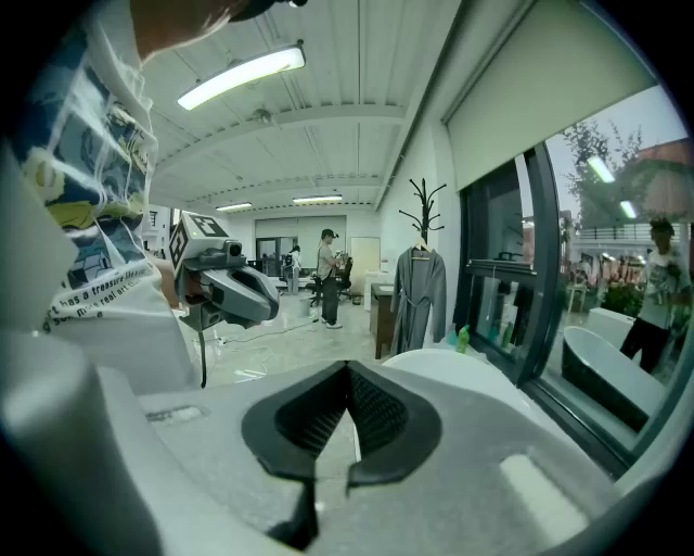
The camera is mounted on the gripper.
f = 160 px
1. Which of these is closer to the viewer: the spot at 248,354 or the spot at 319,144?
The spot at 248,354.
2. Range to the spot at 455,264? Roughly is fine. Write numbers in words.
One hundred twenty-nine centimetres.
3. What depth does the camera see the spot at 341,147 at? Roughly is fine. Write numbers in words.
Two hundred twenty-four centimetres.
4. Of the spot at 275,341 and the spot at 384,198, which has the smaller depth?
The spot at 275,341.
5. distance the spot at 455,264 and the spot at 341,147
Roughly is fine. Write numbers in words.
Two hundred forty-six centimetres.
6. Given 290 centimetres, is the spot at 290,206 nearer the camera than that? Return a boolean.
False
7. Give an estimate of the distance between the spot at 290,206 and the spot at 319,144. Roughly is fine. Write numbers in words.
Two hundred ninety centimetres.
